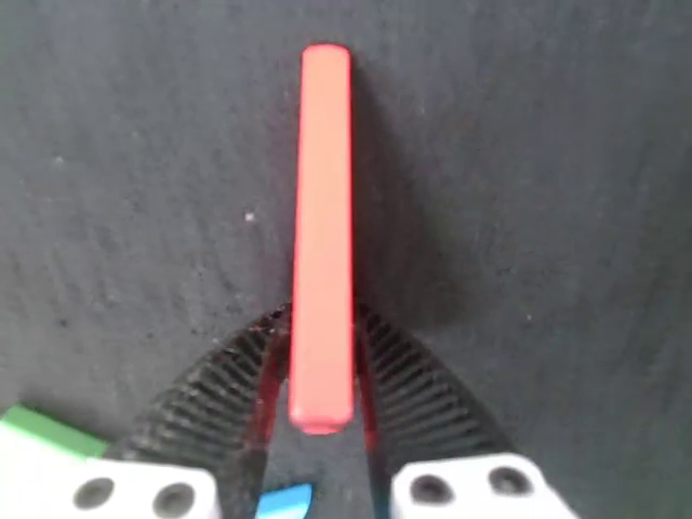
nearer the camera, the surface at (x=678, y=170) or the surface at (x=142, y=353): The surface at (x=678, y=170)
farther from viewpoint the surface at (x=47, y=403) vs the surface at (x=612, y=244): The surface at (x=47, y=403)
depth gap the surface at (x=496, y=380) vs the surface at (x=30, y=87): 27 millimetres
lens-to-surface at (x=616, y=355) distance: 117 millimetres
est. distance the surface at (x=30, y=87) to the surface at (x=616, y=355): 139 millimetres
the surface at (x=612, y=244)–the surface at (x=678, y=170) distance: 19 millimetres
